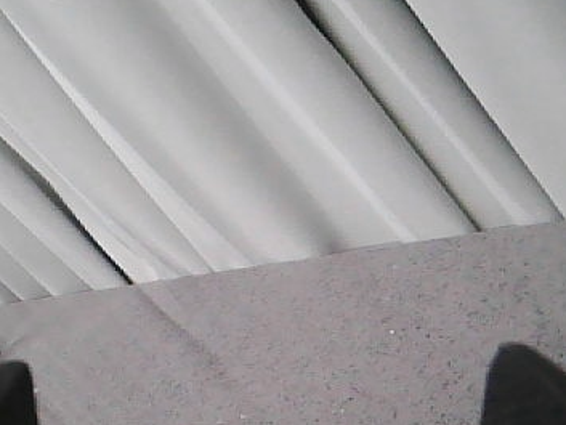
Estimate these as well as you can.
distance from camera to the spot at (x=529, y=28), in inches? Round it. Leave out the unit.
18
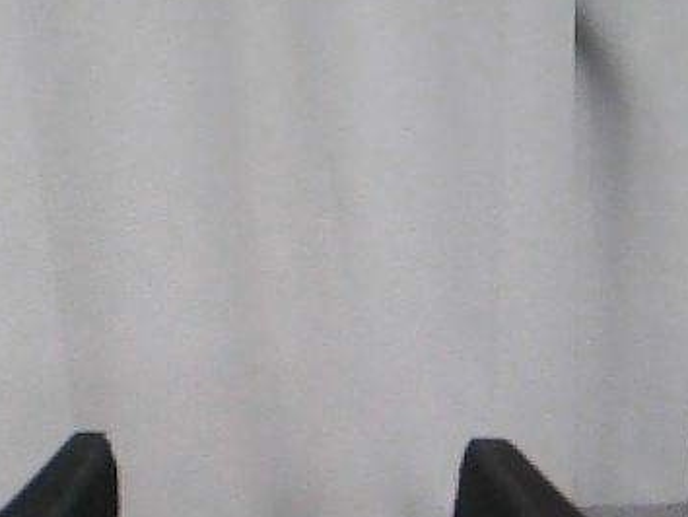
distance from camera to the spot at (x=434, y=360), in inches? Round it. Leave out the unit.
21
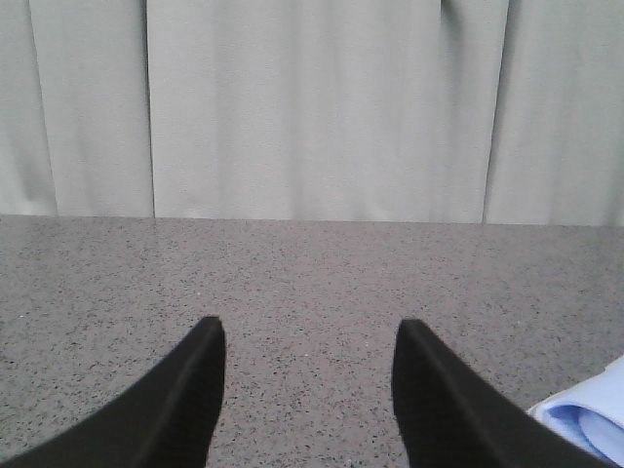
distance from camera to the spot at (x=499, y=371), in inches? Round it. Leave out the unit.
14
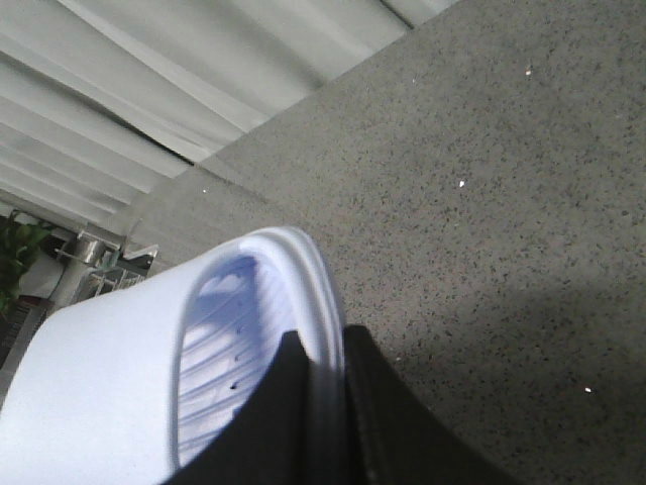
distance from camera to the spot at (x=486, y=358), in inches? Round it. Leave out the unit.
12
